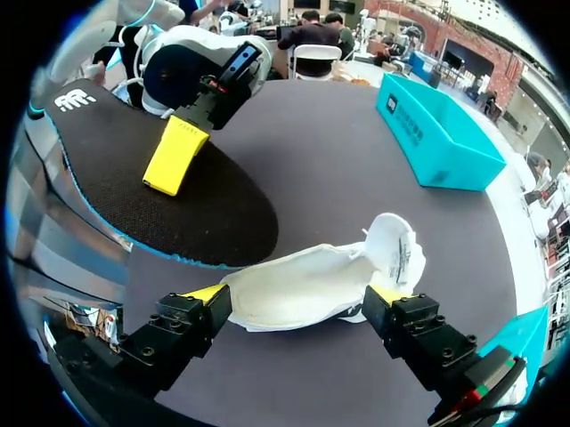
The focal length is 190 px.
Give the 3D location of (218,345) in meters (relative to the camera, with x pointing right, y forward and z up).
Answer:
(-0.120, 0.216, -0.191)

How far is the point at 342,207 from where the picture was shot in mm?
331

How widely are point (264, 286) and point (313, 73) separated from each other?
6.607 feet

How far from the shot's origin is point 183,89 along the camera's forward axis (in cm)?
11.6

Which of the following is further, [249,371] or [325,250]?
[249,371]

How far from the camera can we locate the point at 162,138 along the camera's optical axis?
0.074m

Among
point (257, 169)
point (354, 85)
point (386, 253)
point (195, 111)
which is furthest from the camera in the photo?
point (354, 85)

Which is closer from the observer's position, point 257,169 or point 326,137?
point 257,169

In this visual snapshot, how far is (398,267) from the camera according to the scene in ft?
0.430

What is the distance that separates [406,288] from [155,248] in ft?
0.492

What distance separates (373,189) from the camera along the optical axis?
35.3 cm

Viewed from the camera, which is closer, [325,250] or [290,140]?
[325,250]

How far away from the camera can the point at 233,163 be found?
0.428 ft

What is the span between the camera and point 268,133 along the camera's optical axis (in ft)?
1.420

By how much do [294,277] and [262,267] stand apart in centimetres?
3.8

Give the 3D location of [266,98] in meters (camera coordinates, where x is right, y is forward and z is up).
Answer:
(-0.107, 0.538, 0.411)

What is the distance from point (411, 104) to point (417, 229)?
30.4 centimetres

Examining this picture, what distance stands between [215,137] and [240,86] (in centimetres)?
37.8

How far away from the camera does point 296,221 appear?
1.038ft

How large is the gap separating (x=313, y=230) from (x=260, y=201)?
7.37 inches

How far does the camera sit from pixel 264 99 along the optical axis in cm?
53.6

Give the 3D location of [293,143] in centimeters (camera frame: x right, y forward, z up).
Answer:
(-1.1, 41.3, 17.5)

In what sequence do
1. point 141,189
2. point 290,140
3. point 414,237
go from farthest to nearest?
point 290,140
point 414,237
point 141,189
